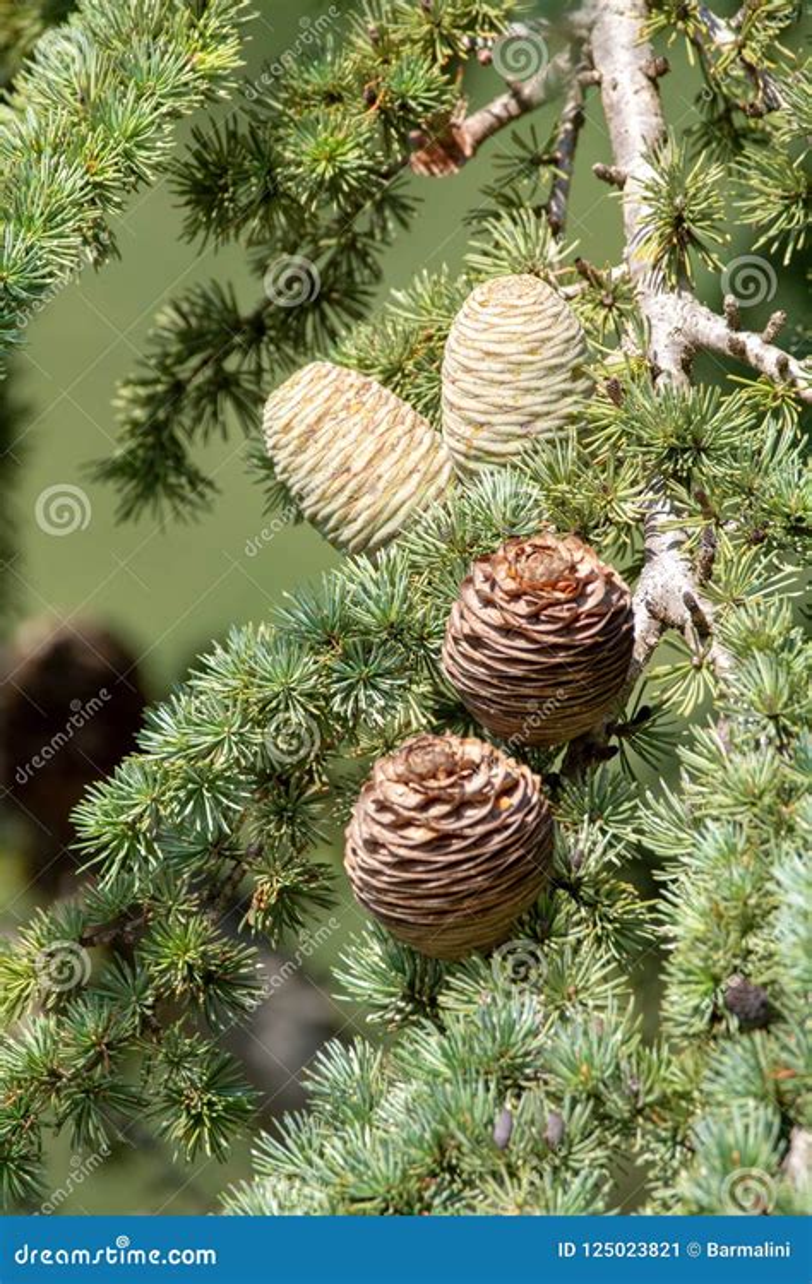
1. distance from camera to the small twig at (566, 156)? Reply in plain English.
Roughly 923mm.
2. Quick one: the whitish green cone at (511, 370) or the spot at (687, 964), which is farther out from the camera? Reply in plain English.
Looks like the whitish green cone at (511, 370).
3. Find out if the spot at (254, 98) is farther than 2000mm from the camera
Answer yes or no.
no
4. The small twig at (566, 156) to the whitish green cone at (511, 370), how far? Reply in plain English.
Around 169mm.
